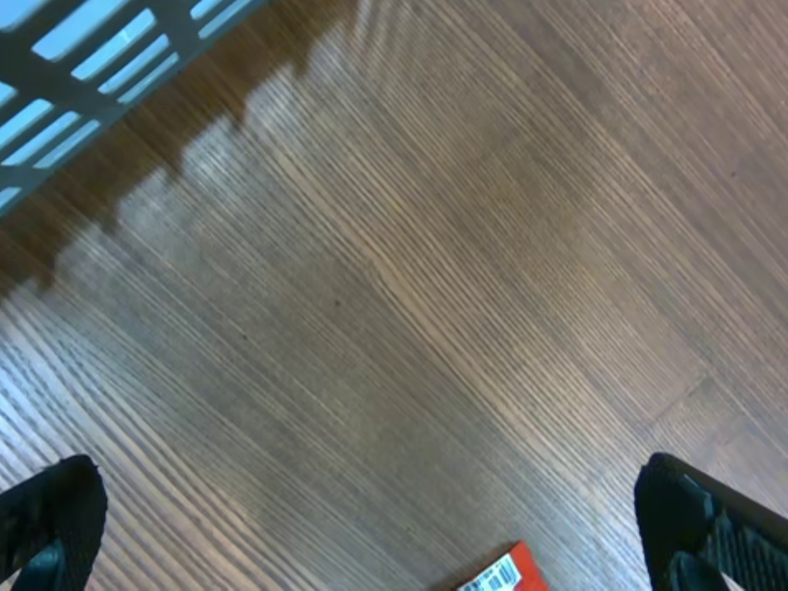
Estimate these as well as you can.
can u tell if the red-orange packet is left or right of gripper
=> Right
need the TCP aimed at the red-orange packet, camera frame up or down?
=> Down
From the fingertips, how far forward (along the gripper axis) is the red-orange packet?
=> 11.5 cm
